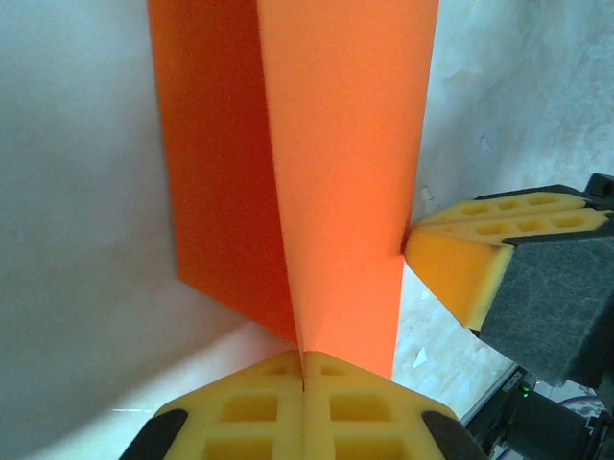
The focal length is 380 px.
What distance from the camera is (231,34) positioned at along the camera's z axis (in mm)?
66

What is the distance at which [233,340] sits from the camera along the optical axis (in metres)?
0.107

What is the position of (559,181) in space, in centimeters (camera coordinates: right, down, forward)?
(20.6, -4.1, 29.7)

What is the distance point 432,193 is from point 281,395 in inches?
4.67

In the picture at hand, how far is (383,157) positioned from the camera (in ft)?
0.406

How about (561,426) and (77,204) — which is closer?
(77,204)

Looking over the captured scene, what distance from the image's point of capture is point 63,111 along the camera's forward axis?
6.5 centimetres

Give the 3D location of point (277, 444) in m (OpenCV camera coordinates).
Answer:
(-0.003, 0.031, 0.056)

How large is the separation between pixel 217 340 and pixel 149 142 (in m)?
0.056

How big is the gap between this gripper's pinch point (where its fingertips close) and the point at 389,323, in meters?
0.082

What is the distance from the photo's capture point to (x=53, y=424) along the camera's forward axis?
79 mm

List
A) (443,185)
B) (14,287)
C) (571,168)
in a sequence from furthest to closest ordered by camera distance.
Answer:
(571,168) → (443,185) → (14,287)

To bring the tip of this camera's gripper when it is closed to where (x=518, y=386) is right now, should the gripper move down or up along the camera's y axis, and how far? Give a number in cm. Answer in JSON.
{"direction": "down", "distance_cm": 12.1}

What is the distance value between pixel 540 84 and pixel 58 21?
235 mm

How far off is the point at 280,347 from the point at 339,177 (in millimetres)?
58

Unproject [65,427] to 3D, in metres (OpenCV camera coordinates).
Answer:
(-0.051, 0.042, 0.081)

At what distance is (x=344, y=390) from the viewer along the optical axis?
0.072 meters

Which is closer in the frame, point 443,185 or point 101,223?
point 101,223

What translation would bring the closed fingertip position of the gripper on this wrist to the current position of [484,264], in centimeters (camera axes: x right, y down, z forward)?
(5.8, -2.4, 2.7)

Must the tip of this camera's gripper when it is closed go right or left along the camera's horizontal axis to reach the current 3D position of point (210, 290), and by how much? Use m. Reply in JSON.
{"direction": "left", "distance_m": 0.021}

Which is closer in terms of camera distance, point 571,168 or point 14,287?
point 14,287

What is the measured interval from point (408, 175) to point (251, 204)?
0.084 metres

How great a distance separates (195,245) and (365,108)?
0.061 metres

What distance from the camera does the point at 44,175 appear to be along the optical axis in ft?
0.214

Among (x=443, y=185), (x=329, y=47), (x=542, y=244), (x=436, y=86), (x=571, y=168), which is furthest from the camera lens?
(x=571, y=168)

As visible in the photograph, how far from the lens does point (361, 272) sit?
0.133 metres

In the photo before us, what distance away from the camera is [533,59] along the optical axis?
0.194 m
